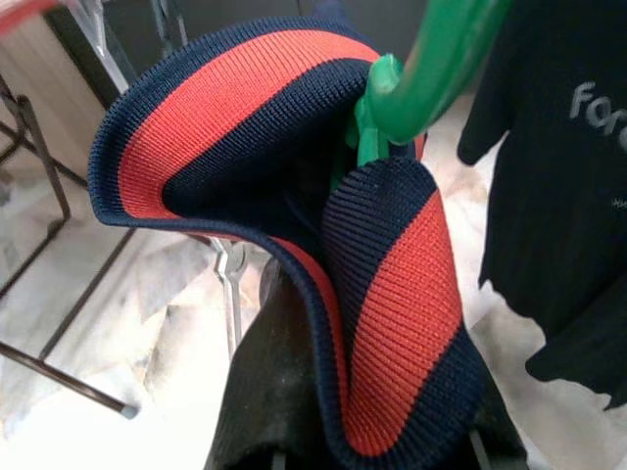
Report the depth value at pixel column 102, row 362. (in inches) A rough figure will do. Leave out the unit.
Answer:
36
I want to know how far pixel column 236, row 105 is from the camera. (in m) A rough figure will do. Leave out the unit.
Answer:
0.07
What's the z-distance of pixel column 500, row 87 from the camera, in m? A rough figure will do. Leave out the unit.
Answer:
0.46
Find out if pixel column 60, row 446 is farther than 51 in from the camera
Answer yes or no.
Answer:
no
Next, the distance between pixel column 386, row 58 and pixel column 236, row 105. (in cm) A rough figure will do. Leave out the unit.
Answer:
3
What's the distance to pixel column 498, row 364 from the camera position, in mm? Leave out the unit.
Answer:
749
